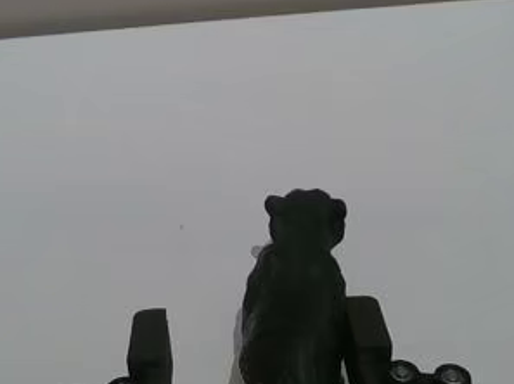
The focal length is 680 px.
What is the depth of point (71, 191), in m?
0.224
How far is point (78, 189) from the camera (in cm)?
22.5
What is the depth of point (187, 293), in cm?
20.1
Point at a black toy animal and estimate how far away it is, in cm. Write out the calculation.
Location: (293, 313)
Edges: (243, 335), (346, 329)
Size in pixels = √((346 − 243)² + (335 − 329)²) = 103 px
Physical size ≈ 2.4 cm
Depth = focal length × physical size ÷ size in pixels = 680 × 2.4 ÷ 103 = 15.8 cm
